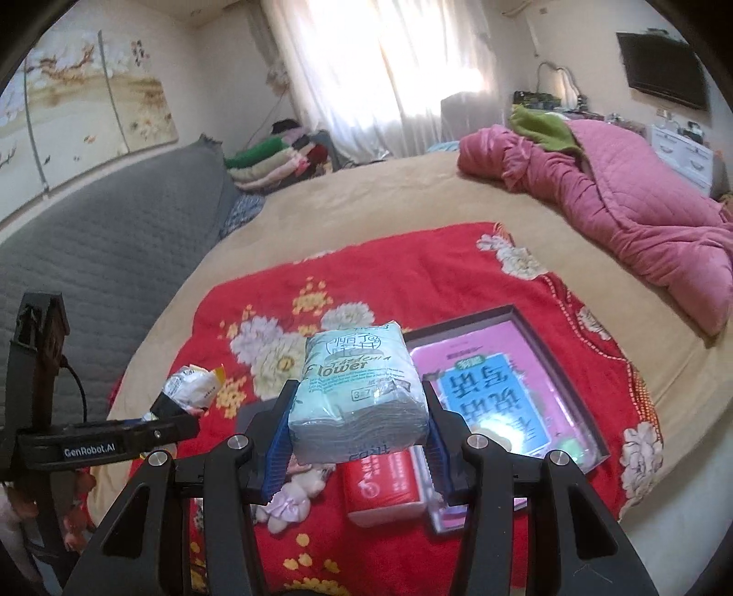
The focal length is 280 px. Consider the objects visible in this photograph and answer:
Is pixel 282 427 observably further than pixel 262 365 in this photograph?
No

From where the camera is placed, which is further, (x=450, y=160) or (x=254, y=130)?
(x=254, y=130)

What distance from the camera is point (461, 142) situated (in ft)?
3.297

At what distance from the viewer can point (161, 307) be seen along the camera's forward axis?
84.9 cm

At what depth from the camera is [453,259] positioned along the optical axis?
60.1 cm

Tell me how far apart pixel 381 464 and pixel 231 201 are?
1.787m

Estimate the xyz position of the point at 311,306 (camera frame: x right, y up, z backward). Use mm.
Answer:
(-111, 17, -630)

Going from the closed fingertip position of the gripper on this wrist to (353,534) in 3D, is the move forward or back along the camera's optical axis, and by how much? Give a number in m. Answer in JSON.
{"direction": "forward", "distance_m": 0.127}

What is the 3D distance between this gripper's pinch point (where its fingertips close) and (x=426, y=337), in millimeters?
345

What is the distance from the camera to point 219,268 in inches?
38.20

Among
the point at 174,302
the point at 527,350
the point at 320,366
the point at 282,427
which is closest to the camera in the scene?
the point at 282,427

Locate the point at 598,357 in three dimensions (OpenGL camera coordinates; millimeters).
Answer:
(377, -69, -327)

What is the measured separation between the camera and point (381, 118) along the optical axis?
2.233m

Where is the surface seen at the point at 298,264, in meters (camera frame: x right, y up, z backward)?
(-0.174, 0.138, -0.766)

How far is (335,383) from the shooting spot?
0.339ft

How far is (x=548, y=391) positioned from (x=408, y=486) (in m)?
0.247

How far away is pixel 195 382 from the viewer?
18.9cm

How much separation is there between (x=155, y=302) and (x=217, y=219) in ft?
2.349

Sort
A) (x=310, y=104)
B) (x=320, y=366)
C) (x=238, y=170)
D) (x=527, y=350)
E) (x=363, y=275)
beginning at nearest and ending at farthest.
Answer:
1. (x=320, y=366)
2. (x=527, y=350)
3. (x=363, y=275)
4. (x=238, y=170)
5. (x=310, y=104)

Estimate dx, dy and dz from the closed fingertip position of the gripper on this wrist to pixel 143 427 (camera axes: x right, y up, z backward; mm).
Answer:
(-144, -38, -5)

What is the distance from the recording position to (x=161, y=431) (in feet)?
0.483

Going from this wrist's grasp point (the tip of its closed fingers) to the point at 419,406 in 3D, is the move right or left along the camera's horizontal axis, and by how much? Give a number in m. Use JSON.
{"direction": "right", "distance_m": 0.019}

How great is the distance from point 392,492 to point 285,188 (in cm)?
191.6

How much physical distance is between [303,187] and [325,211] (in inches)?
25.23

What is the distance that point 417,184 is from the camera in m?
1.127

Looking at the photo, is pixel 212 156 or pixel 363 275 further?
pixel 212 156

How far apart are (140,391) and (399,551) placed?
2.200 ft
